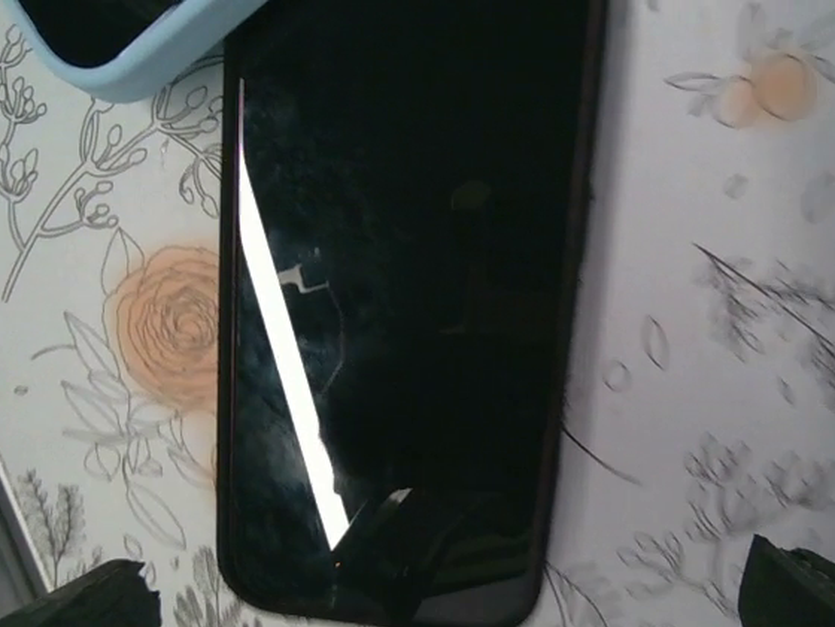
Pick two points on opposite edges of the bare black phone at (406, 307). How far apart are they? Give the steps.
Physical span ≈ 7.7 cm
Edge pixels: (221, 293), (571, 321)
Apparent span = √((571 - 221)² + (321 - 293)²) = 351 px
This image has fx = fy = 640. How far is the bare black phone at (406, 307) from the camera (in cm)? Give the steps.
Depth = focal length × physical span / apparent span = 640 × 7.7 / 351 = 14.0 cm
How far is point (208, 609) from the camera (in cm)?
16.5
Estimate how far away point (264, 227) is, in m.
0.14
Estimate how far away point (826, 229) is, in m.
0.14
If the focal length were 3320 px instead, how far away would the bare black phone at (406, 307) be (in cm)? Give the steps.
Depth = focal length × physical span / apparent span = 3320 × 7.7 / 351 = 72.8 cm
